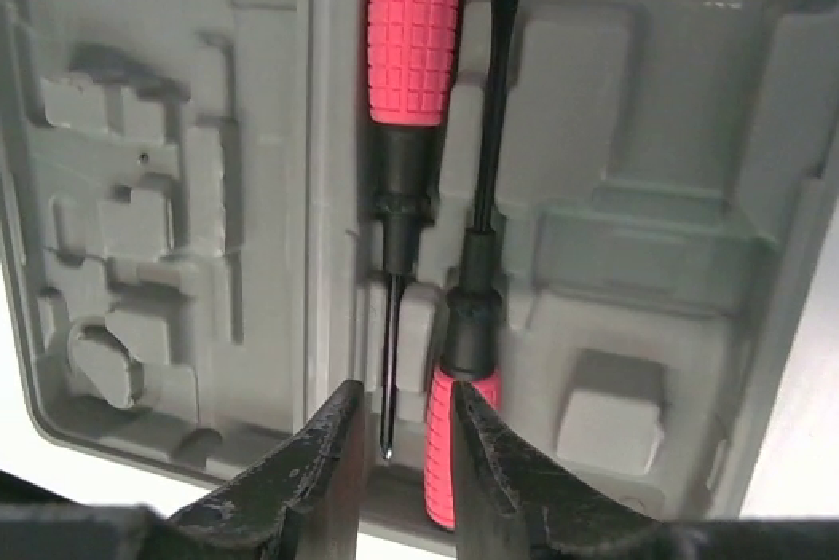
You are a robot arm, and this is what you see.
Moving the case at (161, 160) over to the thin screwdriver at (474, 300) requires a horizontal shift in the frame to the right.
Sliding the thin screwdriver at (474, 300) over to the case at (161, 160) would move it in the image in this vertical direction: up.
